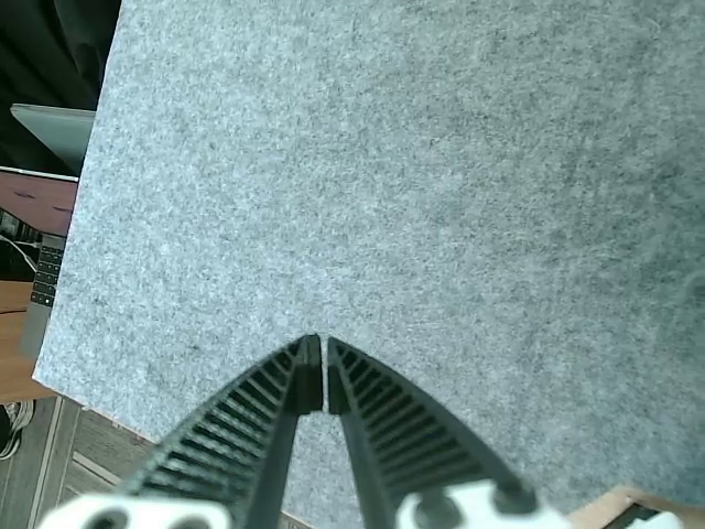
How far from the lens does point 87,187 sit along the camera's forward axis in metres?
0.42

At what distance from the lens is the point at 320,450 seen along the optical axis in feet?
1.02

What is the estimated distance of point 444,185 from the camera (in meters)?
0.29

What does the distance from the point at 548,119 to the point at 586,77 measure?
27 mm

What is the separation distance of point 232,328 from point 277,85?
0.561 ft

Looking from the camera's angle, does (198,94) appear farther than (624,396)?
Yes

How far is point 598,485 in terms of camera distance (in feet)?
0.80

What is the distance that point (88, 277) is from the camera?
0.41m

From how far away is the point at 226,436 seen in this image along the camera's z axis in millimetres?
94

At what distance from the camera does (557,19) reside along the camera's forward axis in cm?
26.9

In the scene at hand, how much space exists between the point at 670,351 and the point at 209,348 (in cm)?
27.7

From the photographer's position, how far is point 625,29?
254mm

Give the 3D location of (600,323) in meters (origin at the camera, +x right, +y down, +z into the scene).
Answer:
(0.125, 0.029, 0.250)

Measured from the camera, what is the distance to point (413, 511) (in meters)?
0.07

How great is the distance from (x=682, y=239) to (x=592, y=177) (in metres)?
0.05

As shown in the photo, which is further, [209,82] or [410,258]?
[209,82]

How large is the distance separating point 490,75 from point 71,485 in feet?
5.13

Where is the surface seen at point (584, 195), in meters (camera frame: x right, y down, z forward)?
(0.121, -0.036, 0.257)

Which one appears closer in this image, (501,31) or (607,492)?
(607,492)

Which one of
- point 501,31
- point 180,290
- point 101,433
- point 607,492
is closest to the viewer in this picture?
point 607,492

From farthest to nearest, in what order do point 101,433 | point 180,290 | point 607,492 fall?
point 101,433, point 180,290, point 607,492

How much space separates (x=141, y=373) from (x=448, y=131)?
28.2 cm

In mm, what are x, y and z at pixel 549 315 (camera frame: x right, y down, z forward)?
(104, 26, 260)
